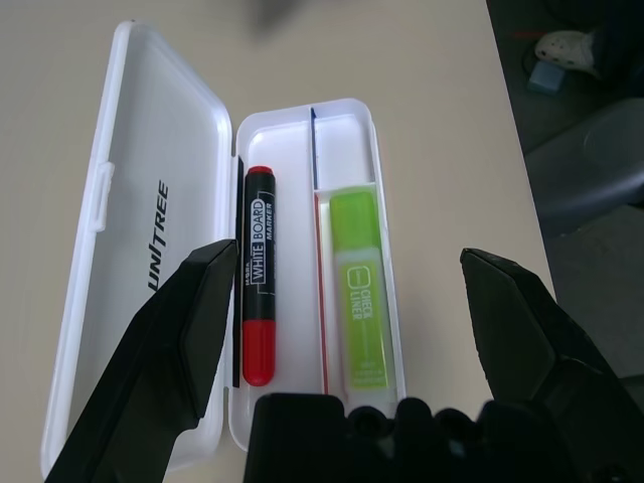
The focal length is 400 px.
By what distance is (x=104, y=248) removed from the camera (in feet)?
0.497

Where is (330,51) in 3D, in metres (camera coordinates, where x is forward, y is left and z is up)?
(0.288, -0.006, 0.141)

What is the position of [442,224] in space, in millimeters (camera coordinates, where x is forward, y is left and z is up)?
(225, -67, 12)

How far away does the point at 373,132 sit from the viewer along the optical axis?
24.9cm

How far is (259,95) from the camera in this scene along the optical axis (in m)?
0.285

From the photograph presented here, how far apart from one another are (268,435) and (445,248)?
0.585 feet

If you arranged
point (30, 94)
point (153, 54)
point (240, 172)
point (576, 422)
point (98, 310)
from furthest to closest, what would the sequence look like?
point (30, 94)
point (240, 172)
point (153, 54)
point (98, 310)
point (576, 422)

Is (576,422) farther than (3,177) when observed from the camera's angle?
No

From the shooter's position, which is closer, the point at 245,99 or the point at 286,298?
the point at 286,298

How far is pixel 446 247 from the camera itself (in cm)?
22.0

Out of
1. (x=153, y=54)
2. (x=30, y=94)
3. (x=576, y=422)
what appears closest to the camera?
(x=576, y=422)

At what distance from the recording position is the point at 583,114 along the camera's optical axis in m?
1.063

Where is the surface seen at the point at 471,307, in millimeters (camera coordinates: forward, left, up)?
(113, -42, -18)

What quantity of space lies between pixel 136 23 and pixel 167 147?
0.196ft

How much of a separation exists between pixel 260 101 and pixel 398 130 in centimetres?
10.3

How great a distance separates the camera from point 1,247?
0.276 meters

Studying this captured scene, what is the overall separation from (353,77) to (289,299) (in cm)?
16.1

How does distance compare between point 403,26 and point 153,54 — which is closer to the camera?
point 153,54

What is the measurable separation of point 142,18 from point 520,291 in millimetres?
384

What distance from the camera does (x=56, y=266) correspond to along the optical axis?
0.262 meters

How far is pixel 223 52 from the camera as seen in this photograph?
30.7cm

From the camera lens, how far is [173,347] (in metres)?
0.078
